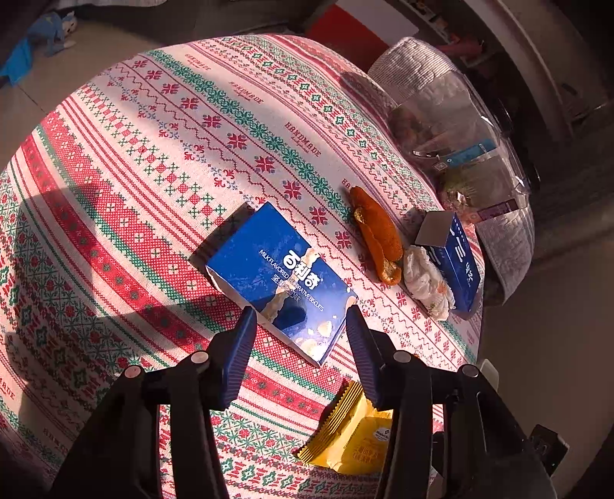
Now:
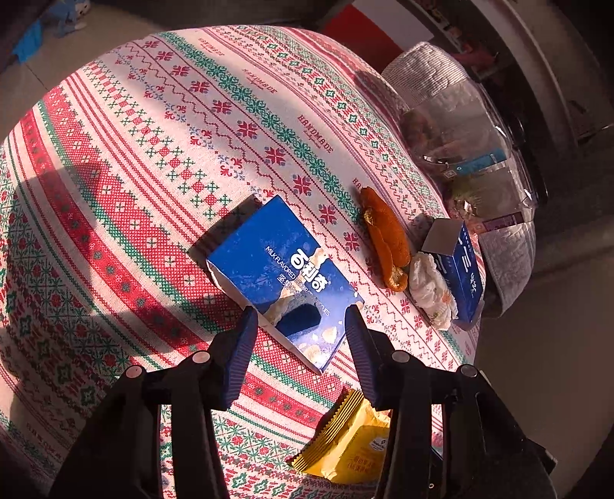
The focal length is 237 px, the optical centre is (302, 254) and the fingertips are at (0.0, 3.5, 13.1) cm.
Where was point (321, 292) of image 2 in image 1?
[314, 289]
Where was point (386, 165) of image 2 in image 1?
[374, 163]
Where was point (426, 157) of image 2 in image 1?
[415, 152]
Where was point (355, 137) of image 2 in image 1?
[342, 139]
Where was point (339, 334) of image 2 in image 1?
[334, 328]
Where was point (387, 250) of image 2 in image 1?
[378, 246]
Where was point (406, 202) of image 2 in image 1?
[397, 198]
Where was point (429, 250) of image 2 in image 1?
[422, 242]
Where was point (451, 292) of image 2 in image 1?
[446, 282]
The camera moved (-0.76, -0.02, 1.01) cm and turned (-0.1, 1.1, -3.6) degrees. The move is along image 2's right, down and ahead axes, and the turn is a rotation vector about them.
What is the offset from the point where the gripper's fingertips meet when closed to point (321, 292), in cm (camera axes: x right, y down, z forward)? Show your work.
Match in image 1: (314, 289)
Lens distortion: small
Corrected for the turn = (314, 289) rotated by (0.1, -1.1, 3.6) degrees = (307, 289)
Disparity in x = 307 − 321 = -14 px
Pixels from centre = 307 − 302 = 5 px
Depth = (focal length × move right − pixels from centre × move ahead) / disparity = (237 × (-0.76) − 5 × 1.01) / (-14) = (-180.12 − 5.05) / (-14) = -185.17 / (-14) = 13.2 cm
Right of the camera = (x − centre x) × depth / focal length = (321 − 302) × 13.2 / 237 = 1.1 cm
Down from the camera = (y − centre y) × depth / focal length = (292 − 254) × 13.2 / 237 = 2.1 cm
Offset = (right, down, depth) − fingertips = (1.1, 2.1, 13.2) − (0.0, 3.5, 13.1) = (1.1, -1.4, 0.1) cm
Would the fingertips close on that exact spot? maybe
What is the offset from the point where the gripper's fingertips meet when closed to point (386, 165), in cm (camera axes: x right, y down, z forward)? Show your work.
Match in image 1: (374, 163)
Lens distortion: too large to triangulate
Estimated depth ≈ 21.0 cm
Right of the camera ≈ 8.2 cm
Down from the camera ≈ -8.7 cm
Offset = (right, down, depth) − fingertips = (8.2, -8.7, 21.0) − (0.0, 3.5, 13.1) = (8.2, -12.2, 7.9) cm
Would the fingertips close on that exact spot? no
